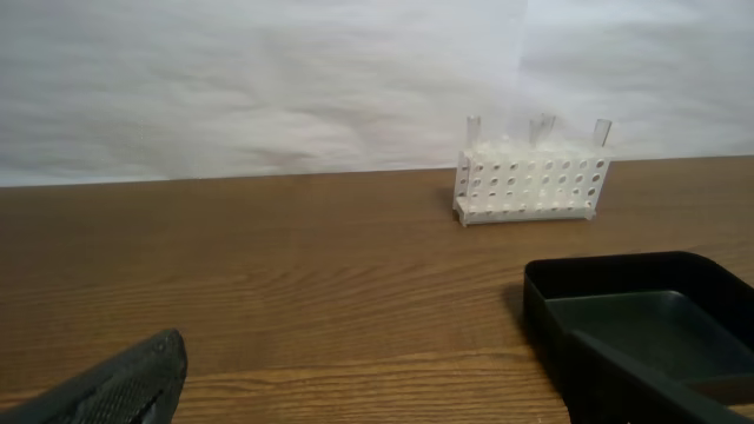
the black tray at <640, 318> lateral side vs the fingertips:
Right
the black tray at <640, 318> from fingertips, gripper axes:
Right 24.1 cm / down 16.4 cm / forward 20.1 cm
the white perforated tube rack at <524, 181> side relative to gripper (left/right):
Right
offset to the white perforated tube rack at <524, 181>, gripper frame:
Right 18.4 cm / down 10.2 cm / forward 38.0 cm
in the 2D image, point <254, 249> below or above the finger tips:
Above
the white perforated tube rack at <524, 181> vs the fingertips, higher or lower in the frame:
Higher
